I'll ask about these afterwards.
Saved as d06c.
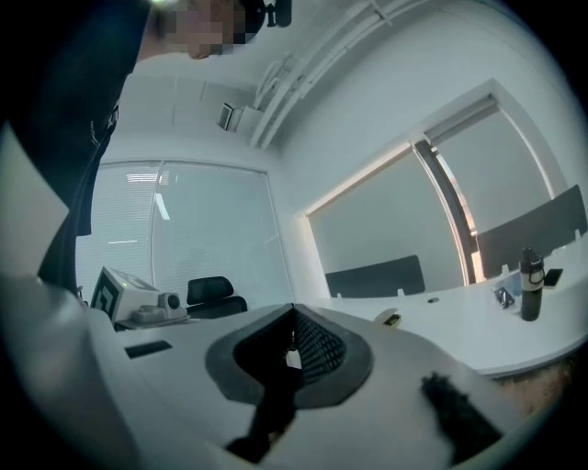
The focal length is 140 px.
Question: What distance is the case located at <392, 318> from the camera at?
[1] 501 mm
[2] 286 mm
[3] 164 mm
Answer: 1

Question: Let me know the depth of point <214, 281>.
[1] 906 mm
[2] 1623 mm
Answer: 1

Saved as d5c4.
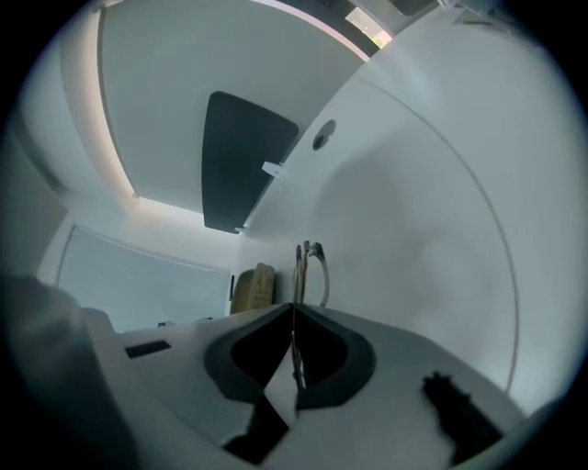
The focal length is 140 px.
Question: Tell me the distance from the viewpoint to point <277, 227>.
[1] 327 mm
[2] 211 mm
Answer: 1

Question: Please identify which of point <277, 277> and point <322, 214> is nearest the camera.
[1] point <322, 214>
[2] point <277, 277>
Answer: 1

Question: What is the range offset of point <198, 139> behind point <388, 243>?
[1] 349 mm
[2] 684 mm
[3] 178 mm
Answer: 1

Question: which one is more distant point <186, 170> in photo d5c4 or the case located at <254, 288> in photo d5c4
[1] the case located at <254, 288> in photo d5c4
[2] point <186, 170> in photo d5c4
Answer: 2

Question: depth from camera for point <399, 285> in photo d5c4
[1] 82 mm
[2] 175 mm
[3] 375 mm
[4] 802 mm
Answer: 1

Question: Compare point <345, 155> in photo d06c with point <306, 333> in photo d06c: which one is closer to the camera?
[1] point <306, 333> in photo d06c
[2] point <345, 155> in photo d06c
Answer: 1

